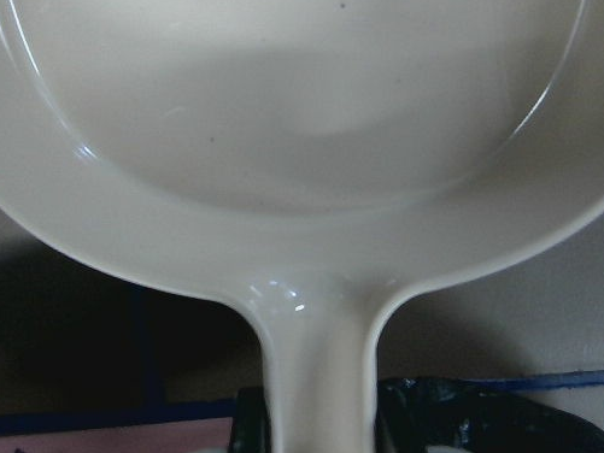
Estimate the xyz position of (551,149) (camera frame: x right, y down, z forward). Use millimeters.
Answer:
(90, -28, 206)

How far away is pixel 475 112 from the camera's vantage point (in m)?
0.220

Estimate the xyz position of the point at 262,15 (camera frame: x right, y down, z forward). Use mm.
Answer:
(-15, -79, 208)

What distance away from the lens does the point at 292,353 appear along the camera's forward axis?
165mm

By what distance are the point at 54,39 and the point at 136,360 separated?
14.0 cm

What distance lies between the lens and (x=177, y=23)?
0.207 meters

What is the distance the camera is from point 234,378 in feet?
0.842

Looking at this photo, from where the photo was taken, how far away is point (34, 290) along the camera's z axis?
23.8 cm

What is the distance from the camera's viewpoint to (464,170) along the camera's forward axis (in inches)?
8.82

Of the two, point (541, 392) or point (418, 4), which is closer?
point (418, 4)

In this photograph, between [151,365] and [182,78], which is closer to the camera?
[182,78]

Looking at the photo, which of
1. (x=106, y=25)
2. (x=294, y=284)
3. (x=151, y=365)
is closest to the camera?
(x=294, y=284)

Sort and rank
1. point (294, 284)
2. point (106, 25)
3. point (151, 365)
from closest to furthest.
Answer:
point (294, 284)
point (106, 25)
point (151, 365)

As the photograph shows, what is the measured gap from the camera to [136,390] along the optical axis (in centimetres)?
25.5

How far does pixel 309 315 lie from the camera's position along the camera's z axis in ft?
0.568

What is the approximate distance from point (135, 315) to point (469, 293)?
14.8 centimetres

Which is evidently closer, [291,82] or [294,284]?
[294,284]

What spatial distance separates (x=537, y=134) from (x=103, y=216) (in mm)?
161

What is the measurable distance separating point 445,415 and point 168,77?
16.5 cm

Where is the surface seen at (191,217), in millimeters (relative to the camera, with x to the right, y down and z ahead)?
(-42, -3, 210)

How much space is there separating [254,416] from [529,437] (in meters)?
0.114

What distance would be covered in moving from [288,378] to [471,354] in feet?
0.431

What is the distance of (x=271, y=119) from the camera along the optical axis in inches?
8.53
